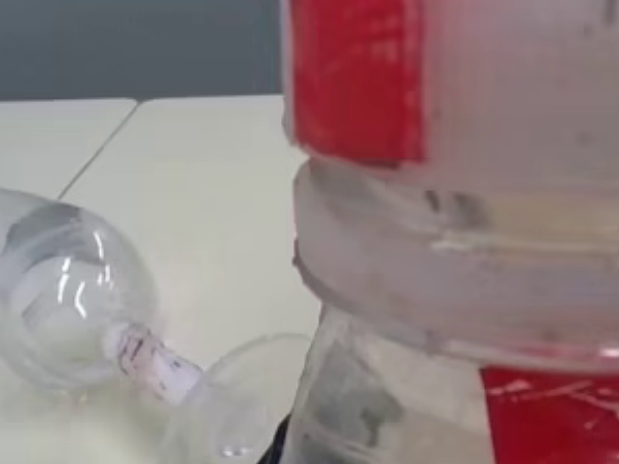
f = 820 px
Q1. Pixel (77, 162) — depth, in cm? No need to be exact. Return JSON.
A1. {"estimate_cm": 56}

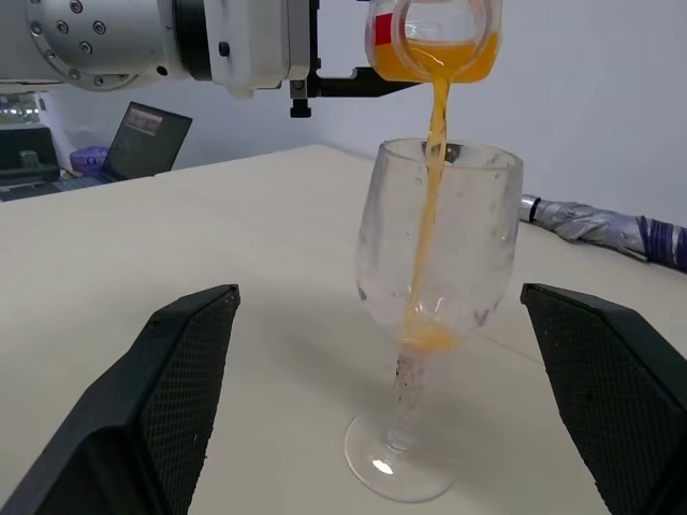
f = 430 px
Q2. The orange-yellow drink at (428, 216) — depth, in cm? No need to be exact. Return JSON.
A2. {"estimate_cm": 16}

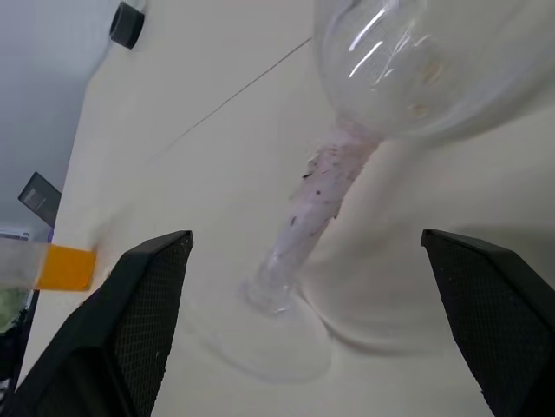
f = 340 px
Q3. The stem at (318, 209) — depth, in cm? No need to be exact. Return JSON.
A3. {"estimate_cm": 13}

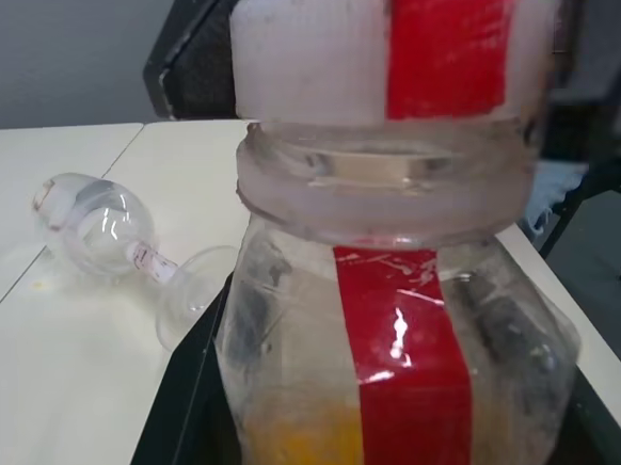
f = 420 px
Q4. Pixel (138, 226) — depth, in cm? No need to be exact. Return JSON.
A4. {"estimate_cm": 30}

